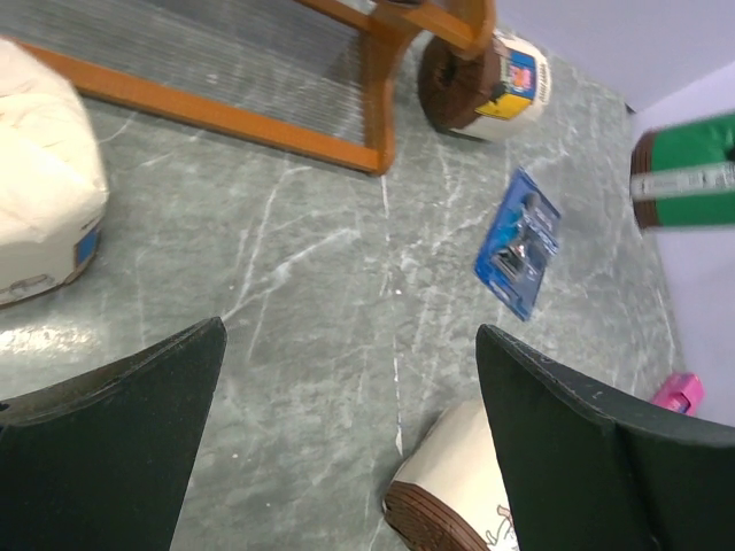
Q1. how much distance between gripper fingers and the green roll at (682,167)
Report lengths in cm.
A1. 41.2cm

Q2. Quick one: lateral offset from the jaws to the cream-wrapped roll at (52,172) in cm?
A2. left by 13.9cm

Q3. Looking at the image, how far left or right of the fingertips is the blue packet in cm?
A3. right by 18.8cm

